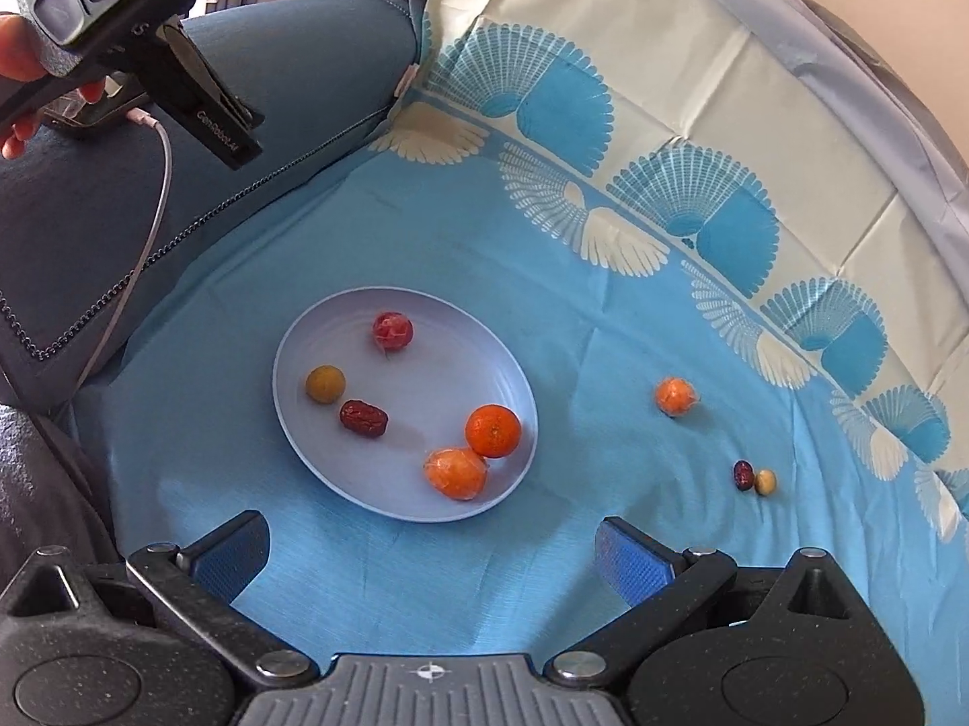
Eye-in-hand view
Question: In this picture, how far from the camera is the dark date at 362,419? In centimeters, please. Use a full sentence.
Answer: The estimated depth of the dark date at 362,419 from the camera is 32.8 centimeters.

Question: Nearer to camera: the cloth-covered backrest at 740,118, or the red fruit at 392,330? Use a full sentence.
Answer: Of the cloth-covered backrest at 740,118 and the red fruit at 392,330, the camera is closer to the red fruit.

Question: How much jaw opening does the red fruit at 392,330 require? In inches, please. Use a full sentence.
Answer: The estimated width of the red fruit at 392,330 is 1.2 inches.

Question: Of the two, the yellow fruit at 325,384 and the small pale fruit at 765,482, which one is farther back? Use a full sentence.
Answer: Out of the yellow fruit at 325,384 and the small pale fruit at 765,482, the one further from the camera is the small pale fruit.

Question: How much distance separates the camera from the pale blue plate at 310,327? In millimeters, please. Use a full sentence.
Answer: The camera sees the pale blue plate at 310,327 at a depth of 354 millimeters.

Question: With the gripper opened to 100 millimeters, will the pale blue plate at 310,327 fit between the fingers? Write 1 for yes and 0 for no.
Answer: 0

